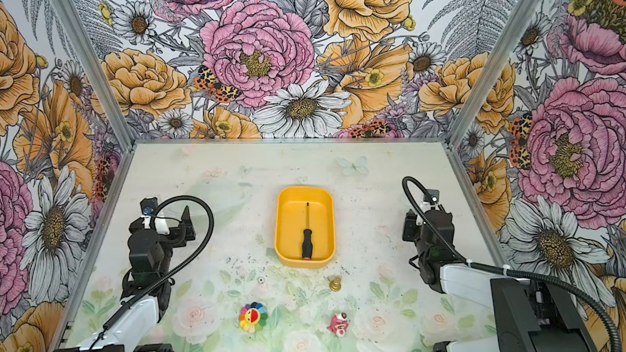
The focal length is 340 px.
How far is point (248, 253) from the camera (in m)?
0.959
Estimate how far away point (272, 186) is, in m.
1.114
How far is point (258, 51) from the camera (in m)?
1.009
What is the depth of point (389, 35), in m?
0.977
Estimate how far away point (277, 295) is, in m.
0.887
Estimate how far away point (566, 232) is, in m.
0.797
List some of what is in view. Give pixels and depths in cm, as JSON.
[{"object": "pink strawberry bear toy", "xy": [339, 324], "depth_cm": 79.4}, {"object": "rainbow flower toy", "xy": [253, 316], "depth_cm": 82.9}]
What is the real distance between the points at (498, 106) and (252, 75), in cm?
75.5
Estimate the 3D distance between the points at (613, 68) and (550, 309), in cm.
52.9
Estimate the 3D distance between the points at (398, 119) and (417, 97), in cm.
10.2
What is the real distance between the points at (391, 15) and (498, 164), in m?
0.556
